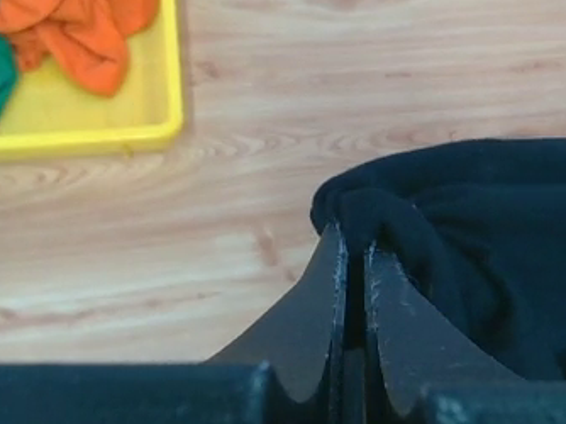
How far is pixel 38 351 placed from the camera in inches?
21.49

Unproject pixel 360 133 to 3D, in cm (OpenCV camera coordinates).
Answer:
(7.3, -7.4, 61.7)

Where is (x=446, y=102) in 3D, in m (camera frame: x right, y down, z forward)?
(0.161, -0.107, 0.632)

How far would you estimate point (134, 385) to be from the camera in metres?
0.035

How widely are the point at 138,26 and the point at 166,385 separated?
2.078 ft

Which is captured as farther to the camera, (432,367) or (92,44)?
(92,44)

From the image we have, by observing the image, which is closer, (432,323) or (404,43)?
(432,323)

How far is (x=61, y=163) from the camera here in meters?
0.592

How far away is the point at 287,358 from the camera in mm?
80

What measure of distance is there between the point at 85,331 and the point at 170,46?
24.0 cm

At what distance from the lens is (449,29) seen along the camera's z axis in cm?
65.9

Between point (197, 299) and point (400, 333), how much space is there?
487 millimetres

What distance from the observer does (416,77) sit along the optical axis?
25.16 inches

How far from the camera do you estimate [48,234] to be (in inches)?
22.56

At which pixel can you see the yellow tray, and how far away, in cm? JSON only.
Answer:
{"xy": [63, 112], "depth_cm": 60.4}

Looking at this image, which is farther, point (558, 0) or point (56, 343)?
point (558, 0)

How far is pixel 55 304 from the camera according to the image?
55.7cm

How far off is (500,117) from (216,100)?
27.7 cm
